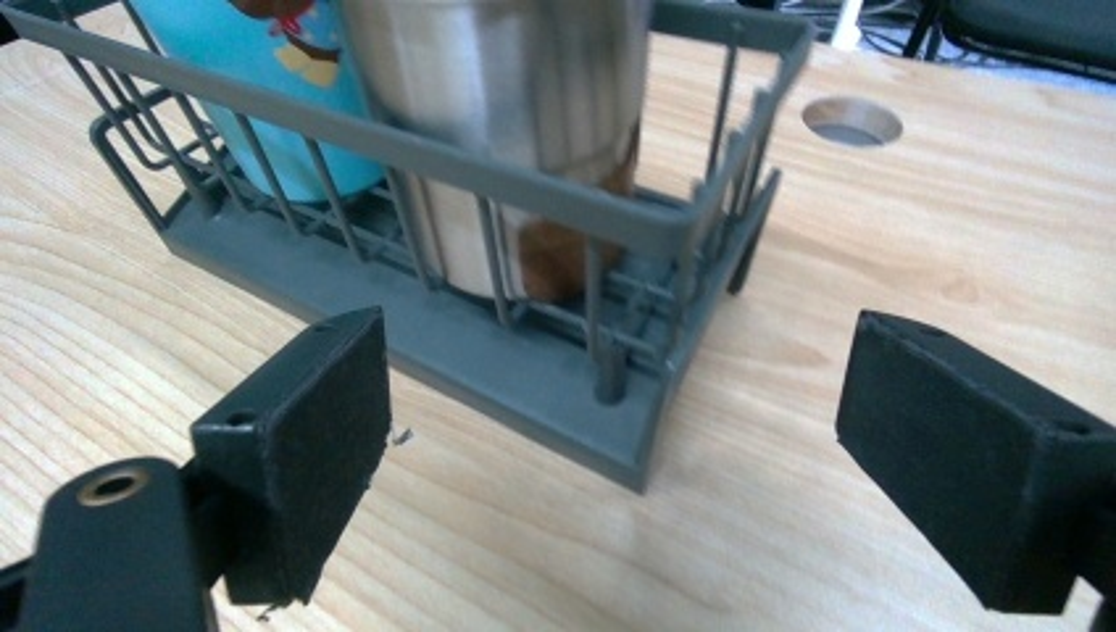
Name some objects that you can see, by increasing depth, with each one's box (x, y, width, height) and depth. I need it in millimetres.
1. stainless steel cup: [340, 0, 313, 300], 114 mm
2. light blue cup: [129, 0, 253, 203], 154 mm
3. gray wire basket: [0, 0, 811, 490], 176 mm

